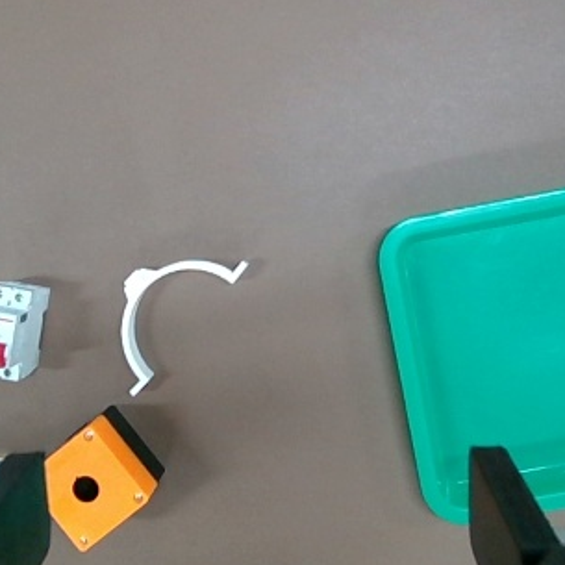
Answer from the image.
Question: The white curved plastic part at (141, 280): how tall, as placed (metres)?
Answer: 0.020 m

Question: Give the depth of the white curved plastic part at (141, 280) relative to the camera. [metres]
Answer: 0.624 m

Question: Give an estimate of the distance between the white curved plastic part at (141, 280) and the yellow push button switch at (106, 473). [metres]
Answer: 0.160 m

